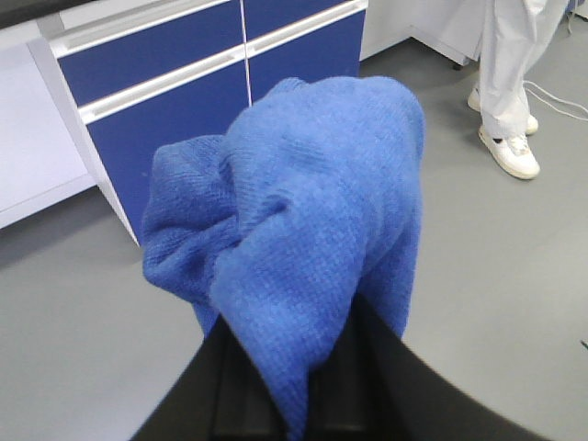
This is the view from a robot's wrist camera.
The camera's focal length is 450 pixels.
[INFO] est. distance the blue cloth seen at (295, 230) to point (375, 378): 3.0 cm.
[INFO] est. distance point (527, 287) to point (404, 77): 104.5 cm.
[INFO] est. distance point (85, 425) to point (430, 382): 118.7 cm.
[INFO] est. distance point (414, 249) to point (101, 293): 128.9 cm.
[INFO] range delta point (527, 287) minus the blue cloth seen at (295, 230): 119.0 cm.
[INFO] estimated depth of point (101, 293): 126.4 cm.
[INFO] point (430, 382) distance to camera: 7.5 cm.
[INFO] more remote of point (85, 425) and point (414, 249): Point (85, 425).
